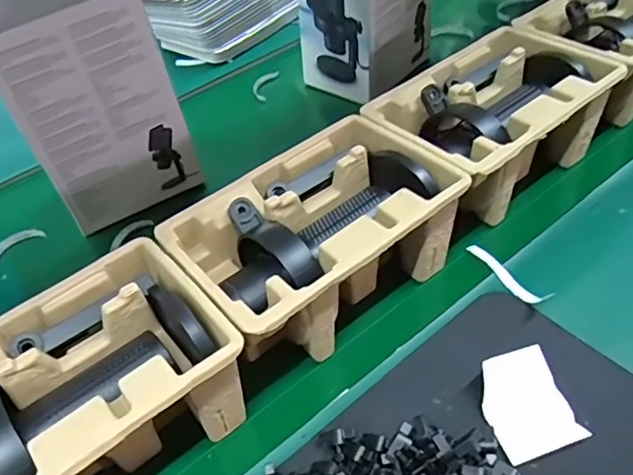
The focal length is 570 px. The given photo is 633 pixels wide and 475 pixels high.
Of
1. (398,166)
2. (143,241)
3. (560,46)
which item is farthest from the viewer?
(560,46)

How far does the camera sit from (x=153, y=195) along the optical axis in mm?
638

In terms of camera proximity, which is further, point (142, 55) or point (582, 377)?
point (142, 55)

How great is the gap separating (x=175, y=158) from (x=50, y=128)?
13.7cm

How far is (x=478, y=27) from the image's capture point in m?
1.085

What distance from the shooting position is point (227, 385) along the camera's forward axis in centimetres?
40.2

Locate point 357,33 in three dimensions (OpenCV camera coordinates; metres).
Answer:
(0.050, -0.247, 0.687)

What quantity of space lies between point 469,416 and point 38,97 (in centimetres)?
45.6

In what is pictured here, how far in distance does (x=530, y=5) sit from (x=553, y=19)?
303mm

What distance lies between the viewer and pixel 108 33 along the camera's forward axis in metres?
0.516

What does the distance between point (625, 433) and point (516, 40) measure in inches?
16.11

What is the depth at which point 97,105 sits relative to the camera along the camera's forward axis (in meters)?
0.535

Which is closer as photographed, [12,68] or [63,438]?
[63,438]

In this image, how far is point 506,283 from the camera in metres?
0.513

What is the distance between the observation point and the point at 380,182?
51.6cm

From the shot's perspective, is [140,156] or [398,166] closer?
[398,166]

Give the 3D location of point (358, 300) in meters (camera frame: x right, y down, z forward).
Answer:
(0.037, 0.057, 0.509)

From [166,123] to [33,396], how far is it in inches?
12.19

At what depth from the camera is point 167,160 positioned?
0.621 metres

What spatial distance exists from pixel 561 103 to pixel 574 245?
13.2cm

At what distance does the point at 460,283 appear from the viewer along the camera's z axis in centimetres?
54.2

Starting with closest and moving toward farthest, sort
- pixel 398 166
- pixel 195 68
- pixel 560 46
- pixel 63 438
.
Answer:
pixel 63 438 < pixel 398 166 < pixel 560 46 < pixel 195 68

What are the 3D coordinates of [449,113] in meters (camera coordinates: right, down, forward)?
(0.130, -0.122, 0.561)
